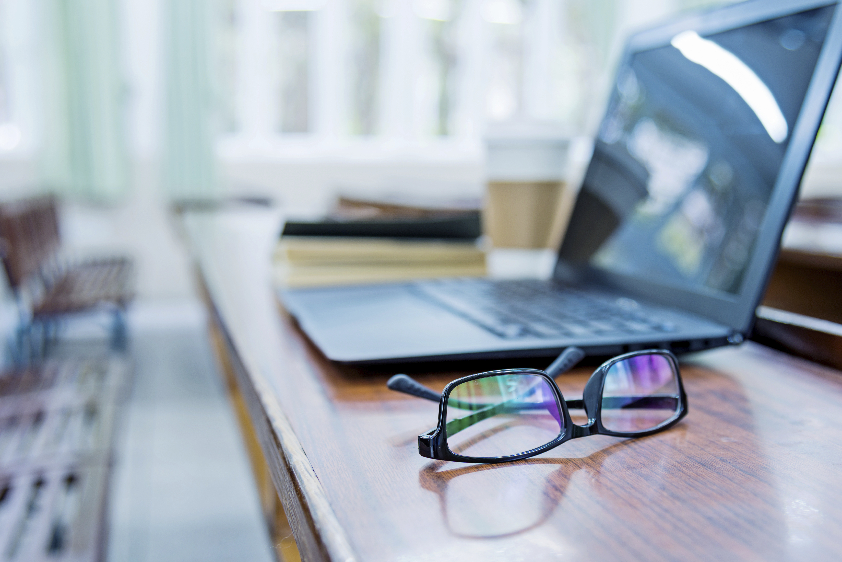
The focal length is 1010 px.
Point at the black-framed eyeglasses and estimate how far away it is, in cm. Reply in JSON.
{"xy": [543, 408], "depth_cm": 48.5}
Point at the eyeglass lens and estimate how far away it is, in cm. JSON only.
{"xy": [502, 415], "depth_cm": 50.2}
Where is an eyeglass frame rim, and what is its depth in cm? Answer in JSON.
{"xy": [570, 430], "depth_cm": 46.8}
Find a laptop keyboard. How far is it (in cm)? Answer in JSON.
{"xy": [540, 309], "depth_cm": 67.9}
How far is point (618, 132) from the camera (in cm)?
81.7
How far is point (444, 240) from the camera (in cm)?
89.3
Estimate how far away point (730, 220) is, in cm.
64.7
